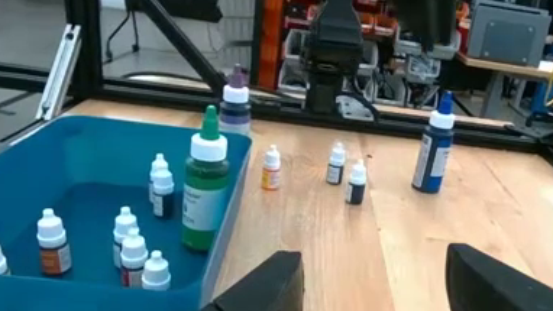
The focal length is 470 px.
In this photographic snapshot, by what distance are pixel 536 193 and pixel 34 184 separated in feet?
1.829

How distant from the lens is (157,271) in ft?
0.955

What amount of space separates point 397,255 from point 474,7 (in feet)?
6.521

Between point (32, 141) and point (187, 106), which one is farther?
point (187, 106)

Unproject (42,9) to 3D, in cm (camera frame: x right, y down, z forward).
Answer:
(-224.1, -140.8, 490.7)

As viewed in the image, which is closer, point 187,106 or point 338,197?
point 338,197

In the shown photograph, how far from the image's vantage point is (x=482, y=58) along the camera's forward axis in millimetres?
2133

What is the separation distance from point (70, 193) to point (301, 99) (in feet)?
1.386

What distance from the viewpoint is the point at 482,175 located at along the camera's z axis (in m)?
0.605

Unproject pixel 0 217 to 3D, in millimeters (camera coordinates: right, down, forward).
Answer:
(-206, 48, 376)

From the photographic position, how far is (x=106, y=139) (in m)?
0.467

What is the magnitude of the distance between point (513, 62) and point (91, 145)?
2132mm

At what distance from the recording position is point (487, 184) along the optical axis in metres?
0.579

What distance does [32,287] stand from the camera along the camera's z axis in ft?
0.785

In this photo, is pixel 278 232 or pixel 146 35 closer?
pixel 278 232

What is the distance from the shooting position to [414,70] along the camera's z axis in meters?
2.245

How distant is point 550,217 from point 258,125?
0.419m

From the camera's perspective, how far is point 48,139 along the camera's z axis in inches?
17.11

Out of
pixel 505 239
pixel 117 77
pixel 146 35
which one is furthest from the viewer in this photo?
pixel 146 35

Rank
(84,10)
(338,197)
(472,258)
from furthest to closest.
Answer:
1. (84,10)
2. (338,197)
3. (472,258)

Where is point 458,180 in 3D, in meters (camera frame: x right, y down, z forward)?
(0.237, 0.032, 0.587)

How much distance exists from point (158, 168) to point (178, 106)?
34.1 centimetres

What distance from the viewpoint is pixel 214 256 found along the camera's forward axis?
28.9cm
